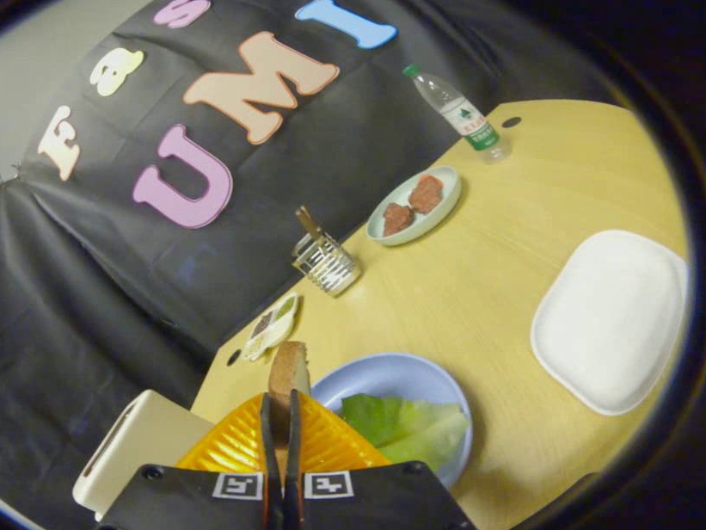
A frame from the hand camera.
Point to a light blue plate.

(389, 370)

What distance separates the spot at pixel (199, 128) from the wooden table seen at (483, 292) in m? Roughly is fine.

0.85

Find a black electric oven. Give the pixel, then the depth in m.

not in this picture

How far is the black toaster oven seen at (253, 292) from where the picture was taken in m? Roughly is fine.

no black toaster oven visible

